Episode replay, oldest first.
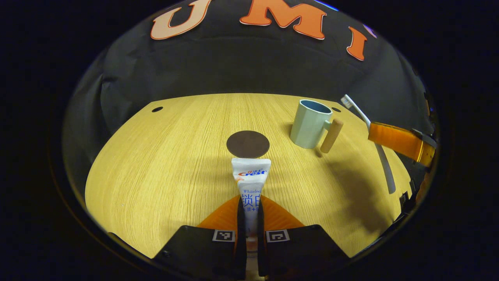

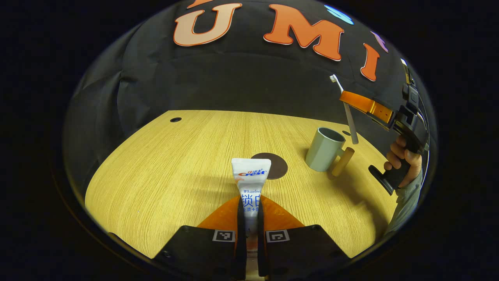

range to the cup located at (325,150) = 0.234m
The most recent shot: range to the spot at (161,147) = 0.283m
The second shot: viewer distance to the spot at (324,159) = 0.244m
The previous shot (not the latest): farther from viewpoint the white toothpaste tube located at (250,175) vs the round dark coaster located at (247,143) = The round dark coaster
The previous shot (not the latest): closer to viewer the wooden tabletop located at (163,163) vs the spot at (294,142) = The wooden tabletop located at (163,163)
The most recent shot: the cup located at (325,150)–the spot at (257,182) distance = 0.184m
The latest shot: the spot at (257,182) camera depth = 0.143m
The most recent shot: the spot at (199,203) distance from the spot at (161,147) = 0.222m
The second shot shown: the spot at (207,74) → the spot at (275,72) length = 0.298m
